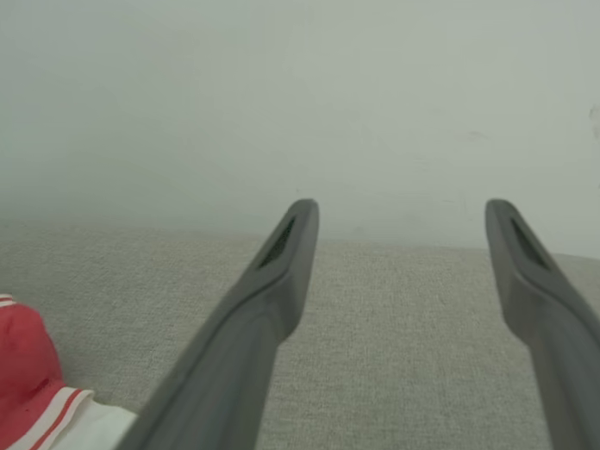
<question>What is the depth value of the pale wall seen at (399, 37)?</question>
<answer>0.477m.</answer>
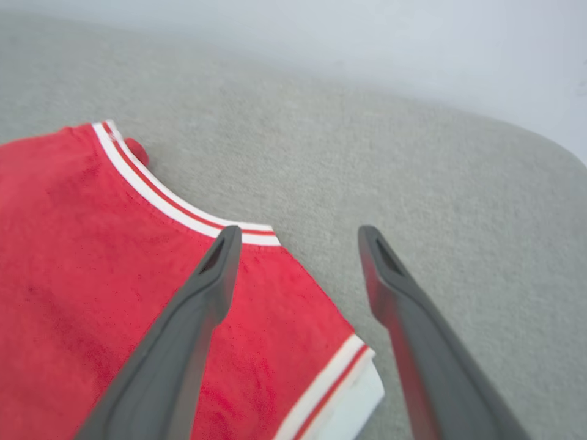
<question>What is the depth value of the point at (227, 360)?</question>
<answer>0.172m.</answer>
